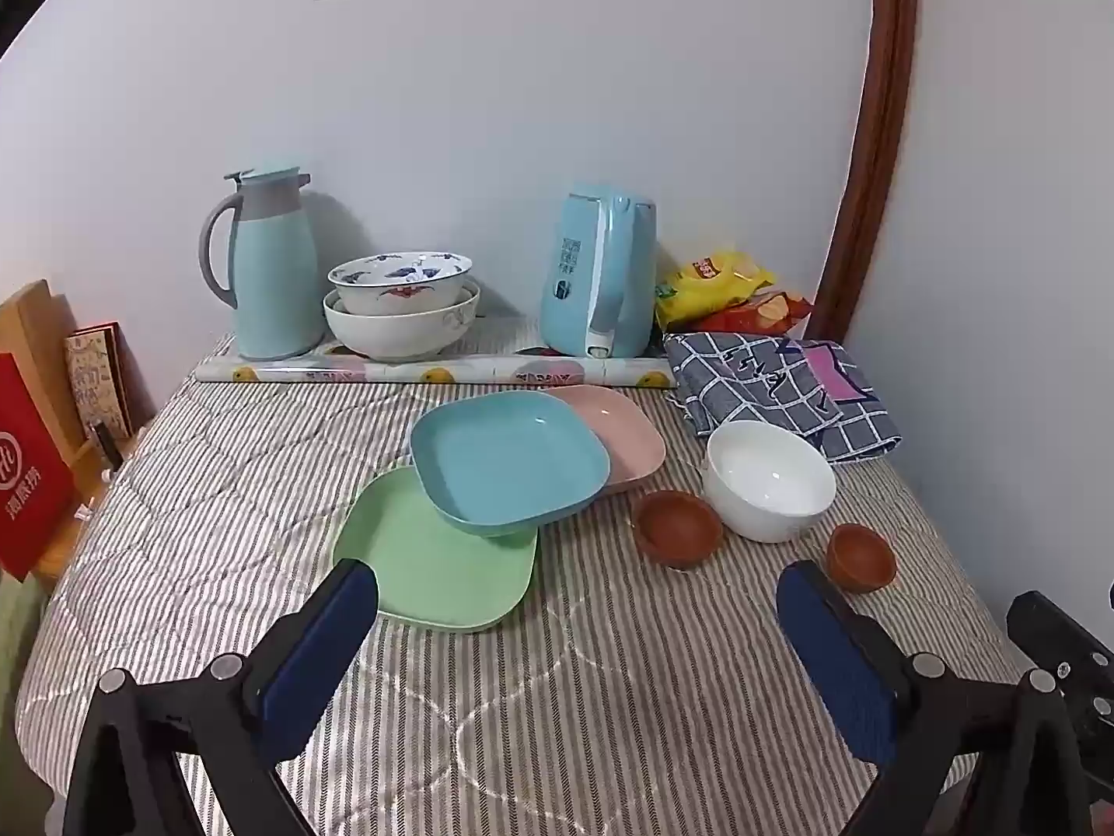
- Looking at the picture, what's the actual width of the blue kettle at (x=601, y=278)?
- The blue kettle at (x=601, y=278) is approximately 12.7 cm in width.
- Any idea how far the blue square plate at (x=506, y=463) is from the blue kettle at (x=601, y=278)?
- The estimated distance from the blue kettle at (x=601, y=278) to the blue square plate at (x=506, y=463) is 21.9 cm.
